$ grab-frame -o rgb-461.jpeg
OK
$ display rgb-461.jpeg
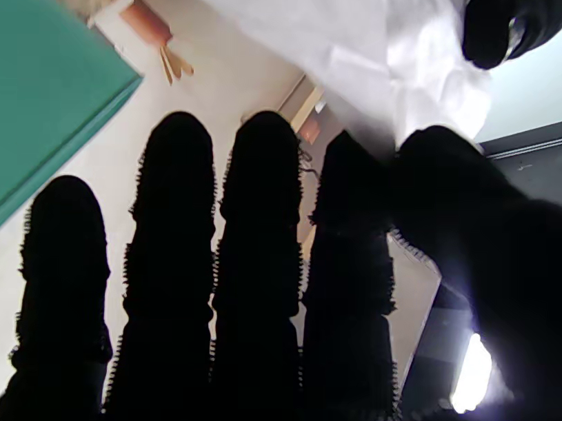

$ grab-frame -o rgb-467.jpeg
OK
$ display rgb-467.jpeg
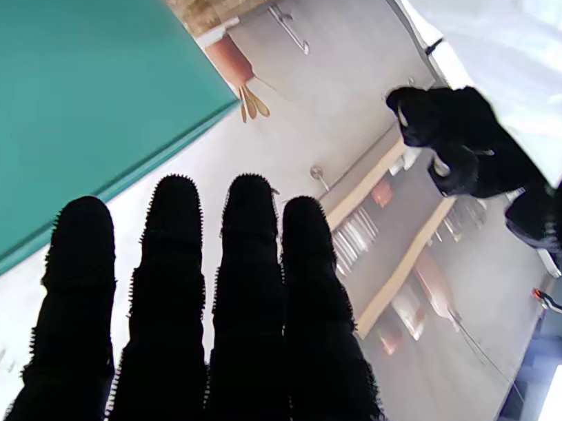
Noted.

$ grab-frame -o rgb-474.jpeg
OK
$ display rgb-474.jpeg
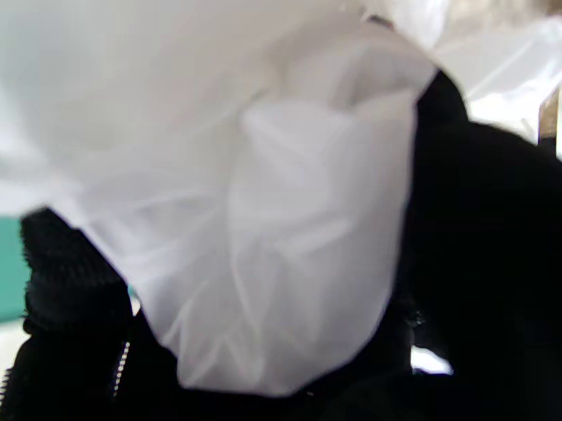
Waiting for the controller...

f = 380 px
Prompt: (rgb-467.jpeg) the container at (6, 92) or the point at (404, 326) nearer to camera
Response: The container at (6, 92)

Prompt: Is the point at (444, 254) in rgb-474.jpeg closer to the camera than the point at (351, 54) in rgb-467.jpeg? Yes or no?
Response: Yes

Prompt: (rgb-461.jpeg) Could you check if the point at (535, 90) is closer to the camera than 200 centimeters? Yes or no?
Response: No

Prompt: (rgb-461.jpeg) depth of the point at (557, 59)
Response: 248.5 centimeters

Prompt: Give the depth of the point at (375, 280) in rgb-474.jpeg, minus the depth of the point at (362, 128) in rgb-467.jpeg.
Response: -81.7 centimeters

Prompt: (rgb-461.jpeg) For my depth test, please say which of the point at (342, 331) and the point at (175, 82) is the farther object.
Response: The point at (175, 82)

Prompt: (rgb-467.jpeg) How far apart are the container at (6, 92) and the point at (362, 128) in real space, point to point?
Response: 77.8 centimeters

